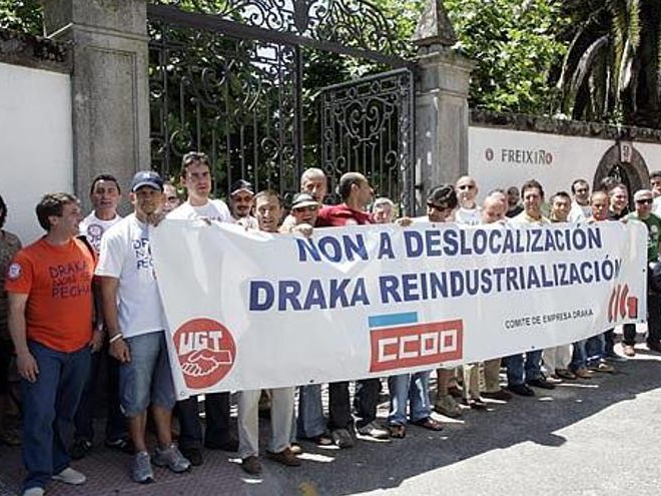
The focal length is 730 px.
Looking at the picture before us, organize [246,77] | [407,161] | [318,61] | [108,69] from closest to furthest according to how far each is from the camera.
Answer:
[108,69] → [246,77] → [407,161] → [318,61]

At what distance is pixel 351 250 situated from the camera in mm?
4695

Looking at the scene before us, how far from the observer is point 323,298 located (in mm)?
4548

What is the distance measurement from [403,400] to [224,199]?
340 cm

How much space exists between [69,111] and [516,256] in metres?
3.47

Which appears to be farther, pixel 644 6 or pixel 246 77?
pixel 644 6

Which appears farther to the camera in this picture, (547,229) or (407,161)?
(407,161)

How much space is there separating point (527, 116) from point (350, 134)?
102 inches

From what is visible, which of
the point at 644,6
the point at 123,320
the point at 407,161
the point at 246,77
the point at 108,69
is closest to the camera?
the point at 123,320

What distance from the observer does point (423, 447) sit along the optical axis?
183 inches

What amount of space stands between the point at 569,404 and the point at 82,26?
455 centimetres

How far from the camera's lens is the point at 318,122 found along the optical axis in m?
9.41

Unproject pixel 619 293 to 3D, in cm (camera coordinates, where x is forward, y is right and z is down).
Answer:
(650, 252, 39)

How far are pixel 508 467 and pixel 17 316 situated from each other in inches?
112

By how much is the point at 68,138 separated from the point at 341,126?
406 cm

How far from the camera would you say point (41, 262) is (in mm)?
3709

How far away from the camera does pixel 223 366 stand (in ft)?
13.7

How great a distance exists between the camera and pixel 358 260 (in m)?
4.70

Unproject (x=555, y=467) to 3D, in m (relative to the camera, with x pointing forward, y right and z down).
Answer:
(4.28, 1.29, 1.26)

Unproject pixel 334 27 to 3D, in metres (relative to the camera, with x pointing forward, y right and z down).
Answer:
(7.28, 0.03, -2.18)

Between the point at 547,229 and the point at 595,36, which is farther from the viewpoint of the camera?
the point at 595,36

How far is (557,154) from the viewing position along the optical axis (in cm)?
1021

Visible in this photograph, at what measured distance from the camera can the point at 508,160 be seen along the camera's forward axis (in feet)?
30.8
